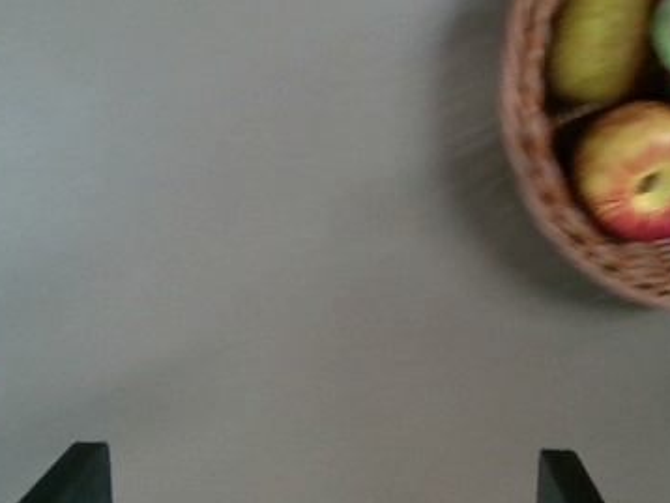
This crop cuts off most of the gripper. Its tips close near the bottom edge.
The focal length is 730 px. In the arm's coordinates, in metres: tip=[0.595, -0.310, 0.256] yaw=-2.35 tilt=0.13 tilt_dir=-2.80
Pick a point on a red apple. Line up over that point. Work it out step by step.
Red apple: pixel (648, 171)
Going straight down, the gripper lands at: (302, 260)
Error right in the image ≈ 0.172 m
Error up in the image ≈ 0.052 m
Image right, in the arm's axes = (cos(yaw), sin(yaw)) = (cos(-2.35), sin(-2.35)) = (-0.703, -0.711)
Image up, in the arm's axes = (-sin(yaw), cos(yaw)) = (0.711, -0.703)
Move = error right · image right + error up · image up = 0.172 · (-0.703, -0.711) + 0.052 · (0.711, -0.703) = (-0.084, -0.159) m
Goal = tip + move = (0.595, -0.310) + (-0.084, -0.159) = (0.511, -0.469) m
Distance to move = √((-0.084)² + (-0.159)²) = 0.180 m
Lined up before the move (within 0.02 m)? 0.180 ≥ 0.02, so no
